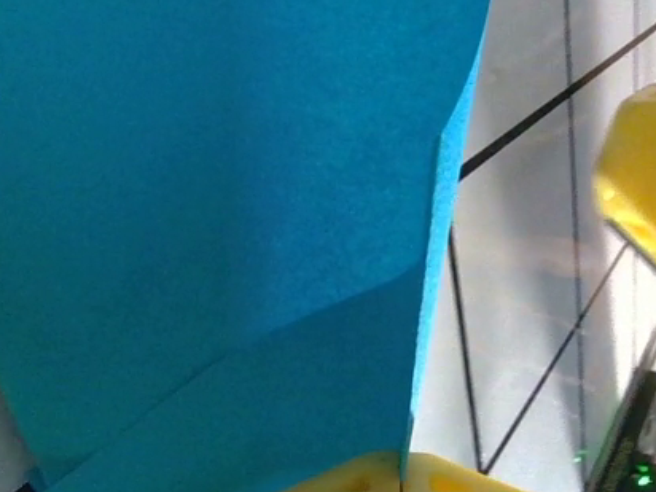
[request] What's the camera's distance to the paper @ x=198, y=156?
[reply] The paper @ x=198, y=156 sits about 8.8 cm away.
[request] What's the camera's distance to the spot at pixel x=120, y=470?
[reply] The spot at pixel x=120, y=470 sits about 8.6 cm away.
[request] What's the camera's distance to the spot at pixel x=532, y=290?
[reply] The spot at pixel x=532, y=290 sits about 21.7 cm away.
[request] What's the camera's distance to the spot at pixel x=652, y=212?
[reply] The spot at pixel x=652, y=212 sits about 12.8 cm away.
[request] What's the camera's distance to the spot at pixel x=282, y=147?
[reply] The spot at pixel x=282, y=147 sits about 9.2 cm away.
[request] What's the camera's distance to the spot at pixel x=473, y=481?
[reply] The spot at pixel x=473, y=481 sits about 7.9 cm away.
